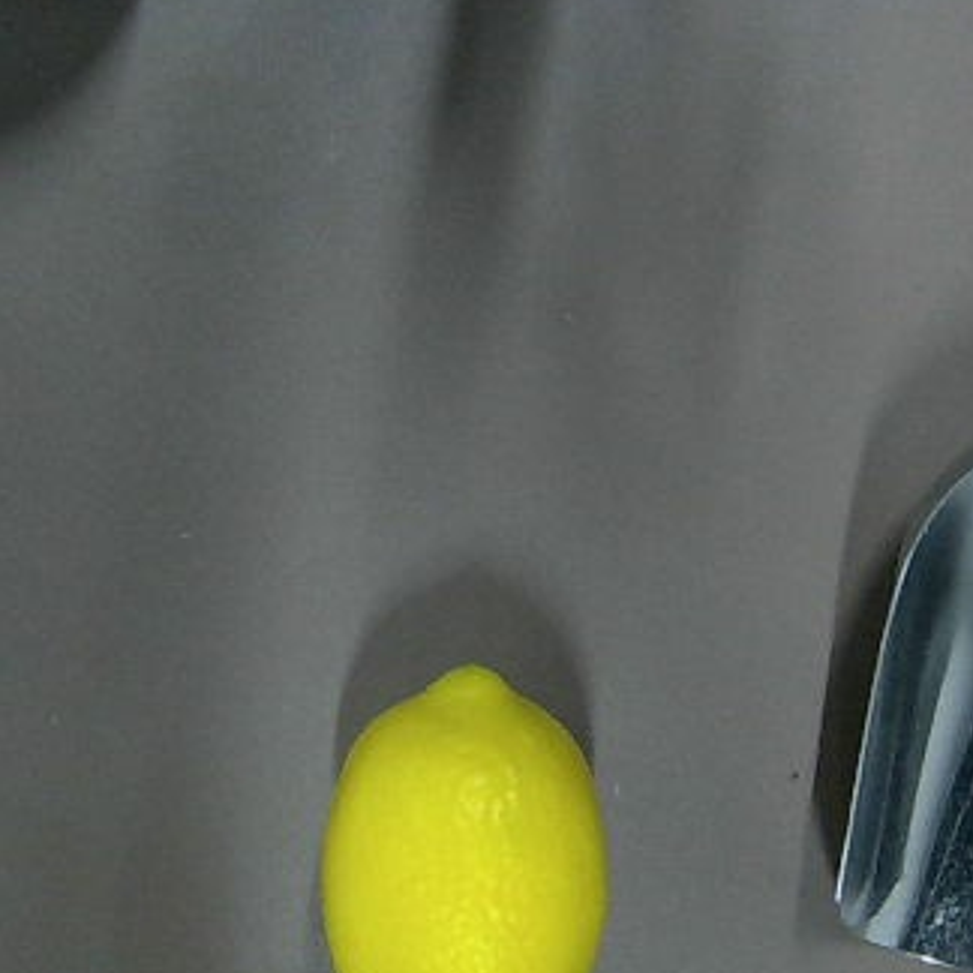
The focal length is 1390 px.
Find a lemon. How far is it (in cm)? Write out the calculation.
Position in the image: (463, 854)
Edge pixels: (322, 879), (608, 879)
Apparent size = 608 − 322 = 286 px
Real size ≈ 6.2 cm
Depth = focal length × real size ÷ apparent size = 1390 × 6.2 ÷ 286 = 30.1 cm
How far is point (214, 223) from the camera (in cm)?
34.9
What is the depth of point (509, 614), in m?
0.352
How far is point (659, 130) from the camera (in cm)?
35.8
